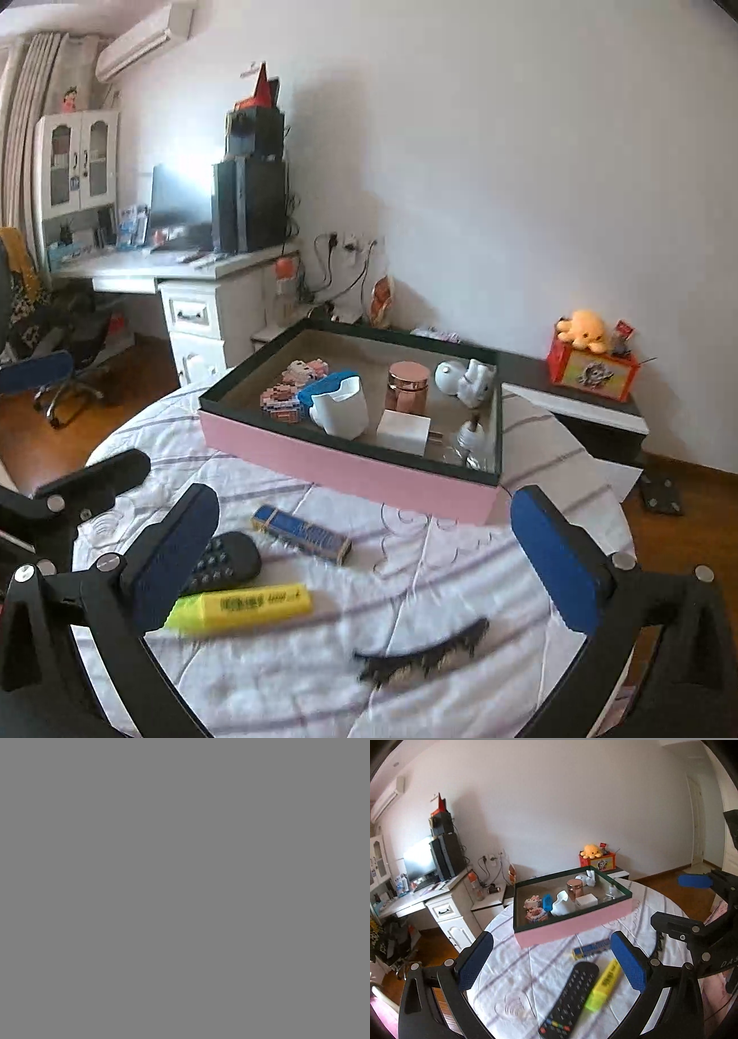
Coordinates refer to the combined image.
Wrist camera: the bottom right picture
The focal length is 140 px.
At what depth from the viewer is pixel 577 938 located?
11.32 inches

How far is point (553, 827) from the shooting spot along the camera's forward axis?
4.145 ft

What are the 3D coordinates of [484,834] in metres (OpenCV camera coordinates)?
(-0.633, -0.542, 1.161)

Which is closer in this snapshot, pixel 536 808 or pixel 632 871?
pixel 536 808

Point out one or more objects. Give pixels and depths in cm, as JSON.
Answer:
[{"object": "copper tin", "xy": [574, 887], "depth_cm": 38.7}, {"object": "yellow highlighter", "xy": [604, 983], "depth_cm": 17.1}, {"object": "blue highlighter", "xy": [547, 901], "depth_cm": 37.4}, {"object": "black remote", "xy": [572, 995], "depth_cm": 16.6}, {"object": "pink box", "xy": [577, 926], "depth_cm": 29.1}]

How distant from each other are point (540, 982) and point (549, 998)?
3.6cm

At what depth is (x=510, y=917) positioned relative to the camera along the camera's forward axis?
15.37 inches

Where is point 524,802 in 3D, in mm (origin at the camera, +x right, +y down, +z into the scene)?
(-246, -818, 1116)

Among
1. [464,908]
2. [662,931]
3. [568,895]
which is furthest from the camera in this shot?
[464,908]

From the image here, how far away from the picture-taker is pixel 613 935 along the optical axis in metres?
0.101

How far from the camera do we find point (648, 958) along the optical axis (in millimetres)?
64

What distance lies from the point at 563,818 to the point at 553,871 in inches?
21.61

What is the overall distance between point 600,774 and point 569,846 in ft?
3.081

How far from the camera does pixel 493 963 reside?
24.9 centimetres

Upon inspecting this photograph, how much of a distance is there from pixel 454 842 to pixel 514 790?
0.722 m

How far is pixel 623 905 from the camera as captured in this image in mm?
298

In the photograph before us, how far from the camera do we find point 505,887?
1.296m

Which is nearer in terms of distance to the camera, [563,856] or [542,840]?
[542,840]
